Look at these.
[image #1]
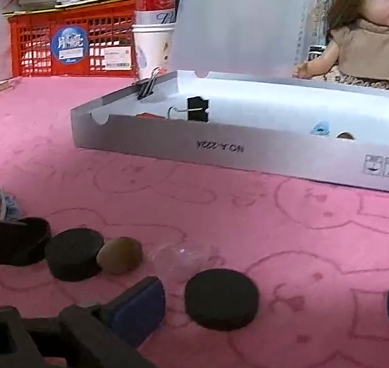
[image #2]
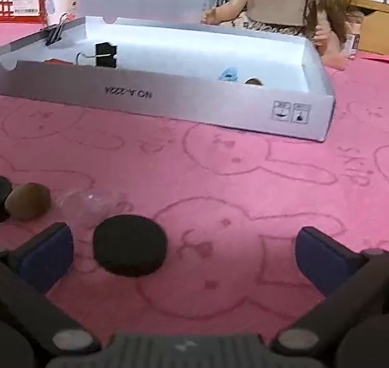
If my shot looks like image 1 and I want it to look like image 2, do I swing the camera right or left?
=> right
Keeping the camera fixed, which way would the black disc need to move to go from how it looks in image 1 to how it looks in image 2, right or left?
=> left
